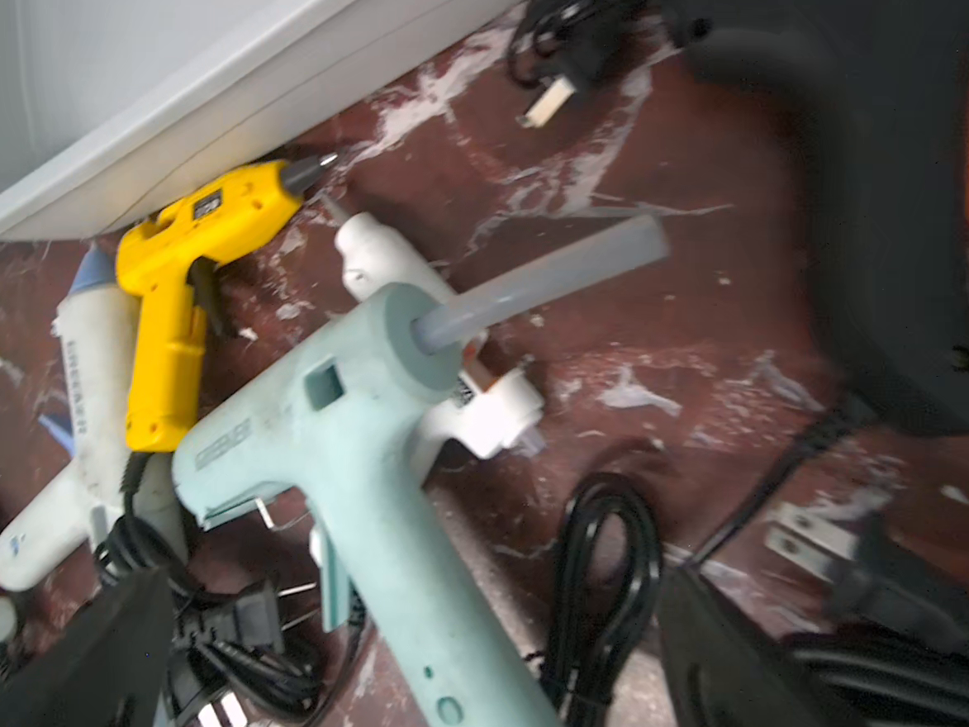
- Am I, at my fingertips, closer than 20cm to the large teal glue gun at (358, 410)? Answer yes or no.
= yes
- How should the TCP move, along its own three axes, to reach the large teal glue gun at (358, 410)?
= left by 1.7cm, down by 2.5cm, forward by 7.9cm
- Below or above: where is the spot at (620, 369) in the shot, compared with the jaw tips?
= above
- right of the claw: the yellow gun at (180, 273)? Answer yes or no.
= no
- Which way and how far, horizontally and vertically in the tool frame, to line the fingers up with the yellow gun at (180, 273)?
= left by 11.4cm, down by 3.1cm
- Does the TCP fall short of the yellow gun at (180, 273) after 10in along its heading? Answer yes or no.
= no
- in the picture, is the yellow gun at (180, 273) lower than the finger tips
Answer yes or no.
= no
